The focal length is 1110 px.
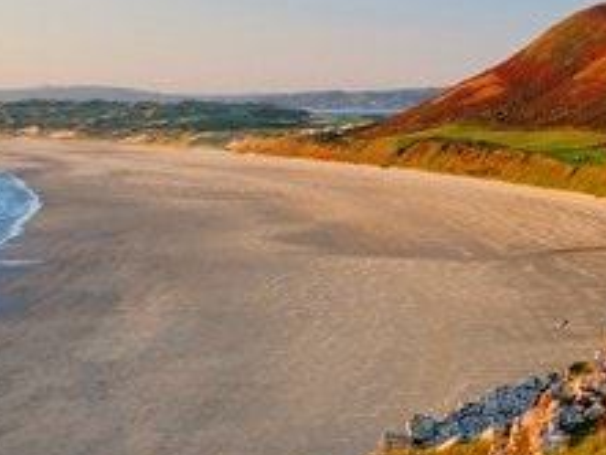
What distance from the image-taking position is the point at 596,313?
190ft

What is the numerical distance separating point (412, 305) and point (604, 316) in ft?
36.4

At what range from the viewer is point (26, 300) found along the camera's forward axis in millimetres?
69455

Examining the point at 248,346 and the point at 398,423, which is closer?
the point at 398,423

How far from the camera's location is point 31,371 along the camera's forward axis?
52064 millimetres

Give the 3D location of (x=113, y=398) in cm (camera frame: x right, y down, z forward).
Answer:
(-752, 699, 4673)

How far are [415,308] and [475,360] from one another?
1246 cm

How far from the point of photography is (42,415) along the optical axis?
147 ft

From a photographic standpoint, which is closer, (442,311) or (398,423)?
(398,423)

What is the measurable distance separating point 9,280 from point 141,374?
28530 mm

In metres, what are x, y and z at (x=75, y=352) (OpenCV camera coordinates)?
(-10.71, 6.02, 55.54)

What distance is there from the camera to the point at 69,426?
142ft

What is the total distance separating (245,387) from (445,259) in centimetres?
3406

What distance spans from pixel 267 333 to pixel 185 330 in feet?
15.6

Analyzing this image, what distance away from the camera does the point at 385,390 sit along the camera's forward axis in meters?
45.3

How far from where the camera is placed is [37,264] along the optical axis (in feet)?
273

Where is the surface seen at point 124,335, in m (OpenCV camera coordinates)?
(-8.92, 5.58, 58.87)

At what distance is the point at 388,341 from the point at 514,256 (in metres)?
27.2

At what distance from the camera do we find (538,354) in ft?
163

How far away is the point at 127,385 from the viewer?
48845mm
